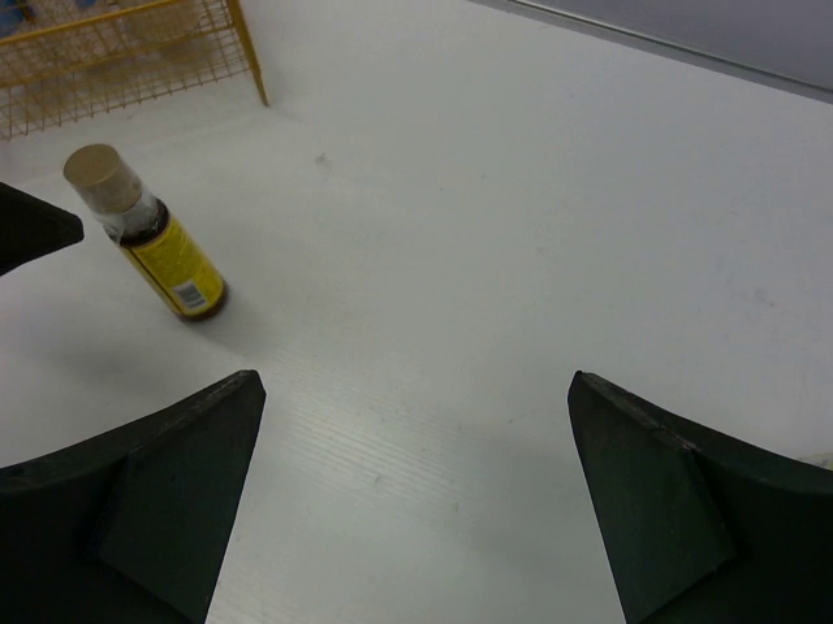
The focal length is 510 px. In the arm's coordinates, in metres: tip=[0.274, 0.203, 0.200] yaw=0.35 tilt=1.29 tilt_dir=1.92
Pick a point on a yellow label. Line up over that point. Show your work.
Yellow label: pixel (172, 263)
Going straight down, the gripper lands at: (415, 475)
Error right in the image ~ -0.151 m
Error up in the image ~ 0.116 m
Image right, in the arm's axes = (cos(yaw), sin(yaw)) = (cos(0.35), sin(0.35)) = (0.939, 0.343)
Image up, in the arm's axes = (-sin(yaw), cos(yaw)) = (-0.343, 0.939)
Move = error right * image right + error up * image up = -0.151 * (0.939, 0.343) + 0.116 * (-0.343, 0.939) = (-0.182, 0.057) m
Target = tip + move = (0.274, 0.203) + (-0.182, 0.057) = (0.092, 0.260) m
Length of the move = sqrt((-0.182)**2 + 0.057**2) = 0.191 m
Already lined up (within 0.02 m)? 0.191 >= 0.02, so no
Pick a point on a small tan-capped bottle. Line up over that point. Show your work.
Small tan-capped bottle: pixel (137, 220)
Going straight down, the gripper lands at: (415, 475)
Error right in the image ~ -0.155 m
Error up in the image ~ 0.120 m
Image right, in the arm's axes = (cos(yaw), sin(yaw)) = (cos(0.35), sin(0.35)) = (0.939, 0.343)
Image up, in the arm's axes = (-sin(yaw), cos(yaw)) = (-0.343, 0.939)
Move = error right * image right + error up * image up = -0.155 * (0.939, 0.343) + 0.120 * (-0.343, 0.939) = (-0.187, 0.060) m
Target = tip + move = (0.274, 0.203) + (-0.187, 0.060) = (0.087, 0.263) m
Length of the move = sqrt((-0.187)**2 + 0.060**2) = 0.196 m
Already lined up (within 0.02 m)? 0.196 >= 0.02, so no
